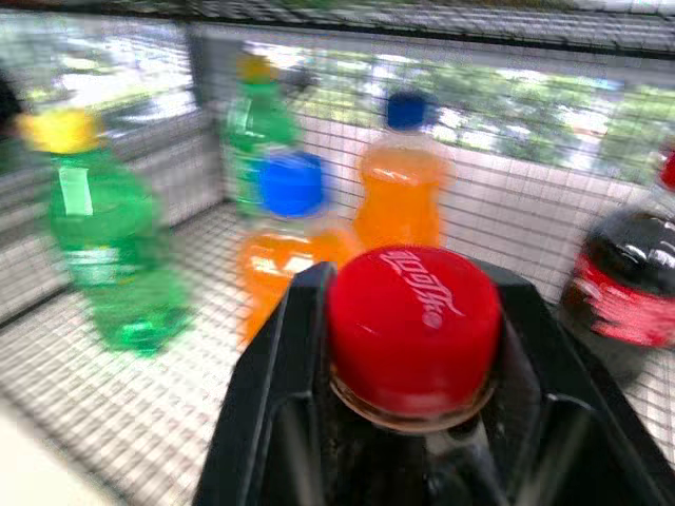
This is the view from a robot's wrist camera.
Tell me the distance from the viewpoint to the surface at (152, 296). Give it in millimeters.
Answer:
307 millimeters
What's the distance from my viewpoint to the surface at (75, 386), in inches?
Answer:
11.4 inches
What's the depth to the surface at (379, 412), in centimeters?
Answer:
6.8 centimeters
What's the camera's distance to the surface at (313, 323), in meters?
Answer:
0.068 meters
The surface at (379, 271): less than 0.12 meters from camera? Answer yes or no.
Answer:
Yes
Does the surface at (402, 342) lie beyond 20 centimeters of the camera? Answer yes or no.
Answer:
No
